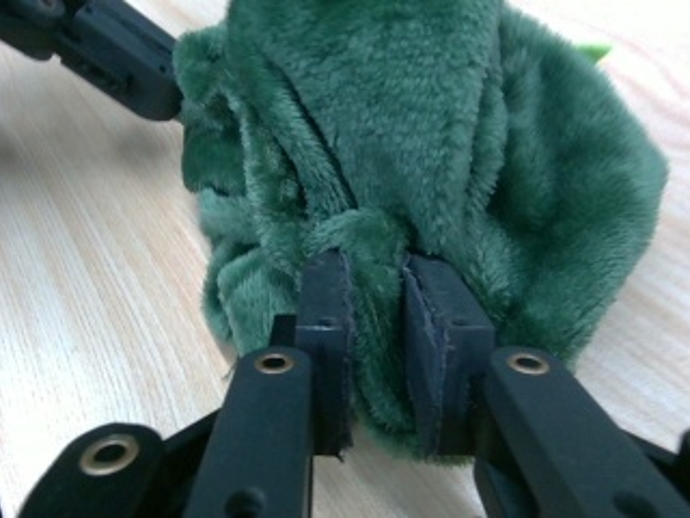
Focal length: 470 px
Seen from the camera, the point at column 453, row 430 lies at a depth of 7.4 cm.
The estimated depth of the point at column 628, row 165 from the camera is 10.3 cm.
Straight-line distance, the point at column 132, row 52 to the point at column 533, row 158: 12.8 cm.
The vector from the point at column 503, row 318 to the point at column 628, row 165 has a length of 4.5 cm.
